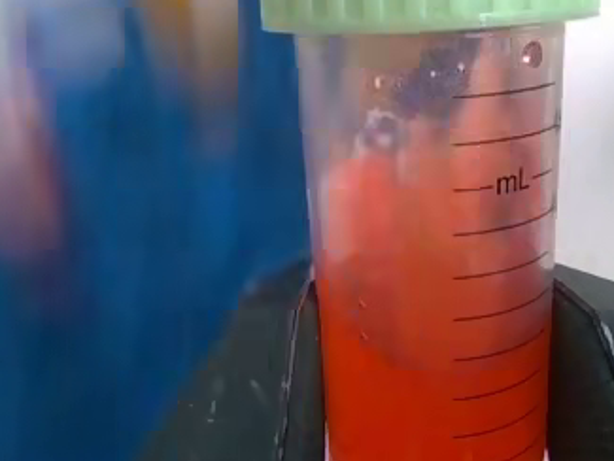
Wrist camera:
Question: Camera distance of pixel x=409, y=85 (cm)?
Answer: Approximately 6.9 cm

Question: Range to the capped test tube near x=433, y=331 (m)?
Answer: Approximately 0.075 m

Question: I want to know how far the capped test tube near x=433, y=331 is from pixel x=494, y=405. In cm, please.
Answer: Approximately 1.2 cm

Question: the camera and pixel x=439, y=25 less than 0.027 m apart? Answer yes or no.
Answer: No

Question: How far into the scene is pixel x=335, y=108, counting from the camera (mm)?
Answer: Approximately 74 mm

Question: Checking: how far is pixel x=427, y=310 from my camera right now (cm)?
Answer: Approximately 7.4 cm

